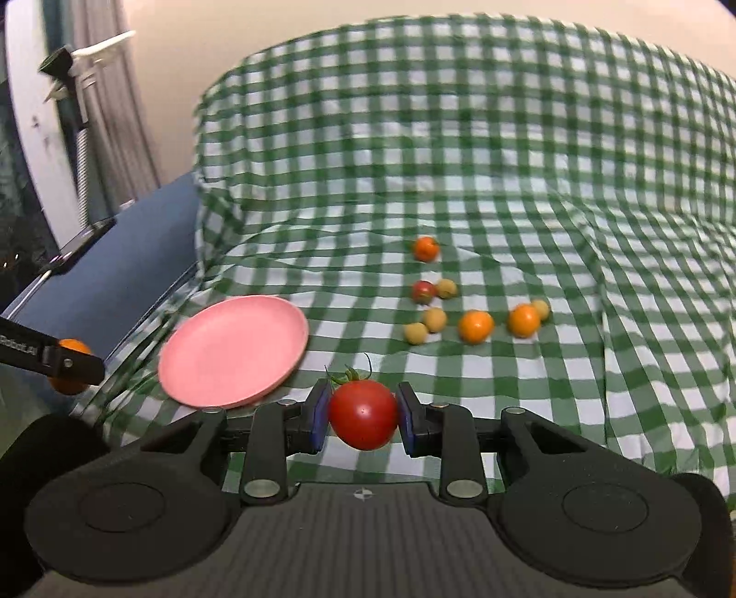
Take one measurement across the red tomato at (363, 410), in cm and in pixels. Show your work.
Real size ~ 2.7 cm
Edge pixels: (360, 450), (366, 378)
Size in the image = sqrt((366 - 360)**2 + (450 - 378)**2) = 72 px
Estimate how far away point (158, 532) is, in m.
0.039
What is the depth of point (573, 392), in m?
0.296
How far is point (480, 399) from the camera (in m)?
0.315
